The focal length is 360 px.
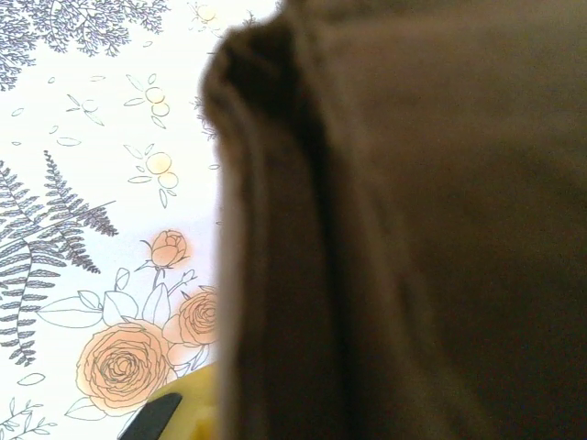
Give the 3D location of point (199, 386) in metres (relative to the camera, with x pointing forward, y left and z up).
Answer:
(0.067, 0.018, -0.031)

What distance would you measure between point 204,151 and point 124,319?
0.309 ft

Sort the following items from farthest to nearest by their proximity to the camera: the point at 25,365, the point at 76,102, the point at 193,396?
1. the point at 76,102
2. the point at 25,365
3. the point at 193,396

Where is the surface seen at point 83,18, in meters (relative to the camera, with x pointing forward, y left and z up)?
(0.179, 0.108, 0.102)

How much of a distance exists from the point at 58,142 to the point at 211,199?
76 mm

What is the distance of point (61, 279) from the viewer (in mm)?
160

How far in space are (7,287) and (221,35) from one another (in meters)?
0.169

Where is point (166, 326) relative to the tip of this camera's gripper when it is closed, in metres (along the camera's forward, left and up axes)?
(0.081, 0.066, -0.018)

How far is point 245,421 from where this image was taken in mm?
60

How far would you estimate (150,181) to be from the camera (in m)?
0.181

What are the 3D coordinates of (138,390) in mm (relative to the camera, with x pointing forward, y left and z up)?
(166, 74, -80)

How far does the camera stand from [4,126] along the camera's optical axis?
15.9 centimetres

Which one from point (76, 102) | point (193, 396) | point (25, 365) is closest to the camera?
point (193, 396)

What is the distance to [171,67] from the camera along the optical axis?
0.636 feet

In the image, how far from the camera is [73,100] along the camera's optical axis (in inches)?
6.77

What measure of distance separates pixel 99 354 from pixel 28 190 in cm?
8.1

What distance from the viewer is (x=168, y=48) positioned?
19.4 cm

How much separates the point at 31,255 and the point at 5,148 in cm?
4.9

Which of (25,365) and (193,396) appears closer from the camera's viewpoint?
(193,396)

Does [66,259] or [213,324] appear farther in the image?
[213,324]

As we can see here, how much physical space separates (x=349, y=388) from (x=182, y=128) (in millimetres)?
164

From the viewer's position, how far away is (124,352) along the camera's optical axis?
16.6 cm

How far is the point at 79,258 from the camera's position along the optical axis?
0.538 ft

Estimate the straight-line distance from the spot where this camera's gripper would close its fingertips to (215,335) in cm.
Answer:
10.3

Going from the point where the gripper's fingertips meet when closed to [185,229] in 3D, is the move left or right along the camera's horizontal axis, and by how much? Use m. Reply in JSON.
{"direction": "left", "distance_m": 0.059}

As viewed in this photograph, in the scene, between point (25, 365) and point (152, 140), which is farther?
point (152, 140)

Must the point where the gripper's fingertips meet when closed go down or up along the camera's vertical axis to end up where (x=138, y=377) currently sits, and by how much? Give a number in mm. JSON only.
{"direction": "down", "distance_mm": 40}
